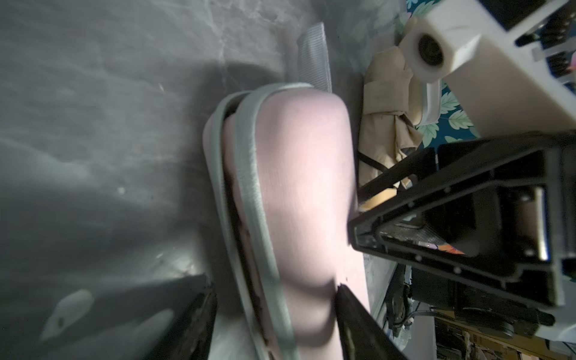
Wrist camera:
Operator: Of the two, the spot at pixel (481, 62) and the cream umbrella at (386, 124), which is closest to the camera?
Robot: The spot at pixel (481, 62), it seems.
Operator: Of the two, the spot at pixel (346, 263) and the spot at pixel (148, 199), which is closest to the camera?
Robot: The spot at pixel (148, 199), it seems.
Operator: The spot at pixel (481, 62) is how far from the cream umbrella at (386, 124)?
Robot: I'd say 11.5 cm.
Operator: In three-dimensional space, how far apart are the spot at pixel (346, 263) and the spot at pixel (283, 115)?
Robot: My estimate is 7.9 cm.
